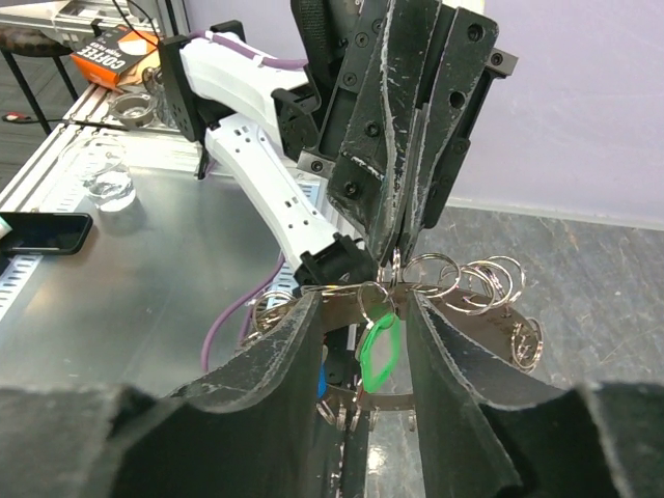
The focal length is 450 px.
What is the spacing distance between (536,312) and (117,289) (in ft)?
1.983

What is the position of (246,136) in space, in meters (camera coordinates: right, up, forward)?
(-0.098, 0.132, 0.533)

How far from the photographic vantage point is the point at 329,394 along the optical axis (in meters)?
0.551

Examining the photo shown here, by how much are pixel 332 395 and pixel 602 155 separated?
0.589m

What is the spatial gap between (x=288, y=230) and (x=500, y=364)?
441 millimetres

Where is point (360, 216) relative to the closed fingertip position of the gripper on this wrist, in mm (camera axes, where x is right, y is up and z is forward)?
(2, 33, 57)

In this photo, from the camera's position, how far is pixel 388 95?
18.1 centimetres

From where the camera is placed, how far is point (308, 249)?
0.513 metres

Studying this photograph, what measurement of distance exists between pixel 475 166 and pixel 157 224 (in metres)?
0.541

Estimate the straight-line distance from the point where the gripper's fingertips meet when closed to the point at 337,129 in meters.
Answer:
0.113

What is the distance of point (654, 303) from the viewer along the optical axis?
65.1cm

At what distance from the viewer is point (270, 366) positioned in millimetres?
88

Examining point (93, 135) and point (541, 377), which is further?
point (93, 135)

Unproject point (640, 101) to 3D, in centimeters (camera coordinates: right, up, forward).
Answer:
(46.6, 22.4, 63.2)

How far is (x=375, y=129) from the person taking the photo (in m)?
0.207

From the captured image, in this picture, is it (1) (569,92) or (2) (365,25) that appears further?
(1) (569,92)

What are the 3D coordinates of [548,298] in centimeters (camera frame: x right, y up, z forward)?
(33.0, -7.5, 65.4)

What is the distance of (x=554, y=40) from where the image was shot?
0.587m

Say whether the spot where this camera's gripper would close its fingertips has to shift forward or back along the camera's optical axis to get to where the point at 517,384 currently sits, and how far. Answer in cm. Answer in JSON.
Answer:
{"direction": "back", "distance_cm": 7.6}

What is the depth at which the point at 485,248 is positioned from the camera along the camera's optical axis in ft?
2.337

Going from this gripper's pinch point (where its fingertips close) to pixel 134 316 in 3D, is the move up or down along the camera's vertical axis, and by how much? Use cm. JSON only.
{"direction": "down", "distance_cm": 7.4}

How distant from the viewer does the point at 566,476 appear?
3.4 centimetres

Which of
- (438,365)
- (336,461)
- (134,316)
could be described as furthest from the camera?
(134,316)

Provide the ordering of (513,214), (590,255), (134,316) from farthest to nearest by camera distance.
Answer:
(513,214), (590,255), (134,316)

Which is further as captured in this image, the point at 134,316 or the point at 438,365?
the point at 134,316

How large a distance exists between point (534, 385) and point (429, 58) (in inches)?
6.19

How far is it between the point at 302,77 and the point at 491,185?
0.525m
